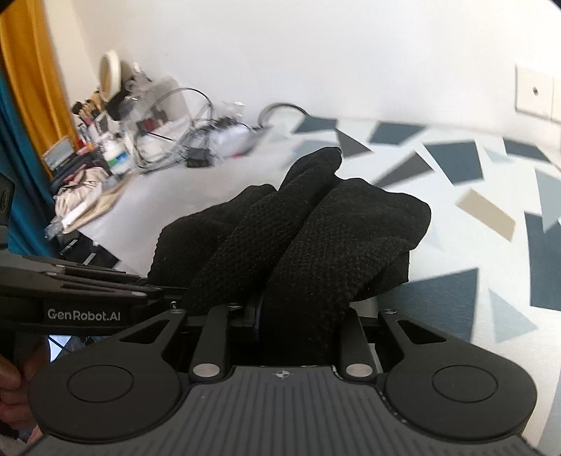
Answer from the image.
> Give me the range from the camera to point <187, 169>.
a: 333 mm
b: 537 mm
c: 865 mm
b: 537 mm
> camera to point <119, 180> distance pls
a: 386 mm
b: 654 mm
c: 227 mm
b: 654 mm
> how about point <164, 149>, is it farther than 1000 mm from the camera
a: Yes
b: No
b: No
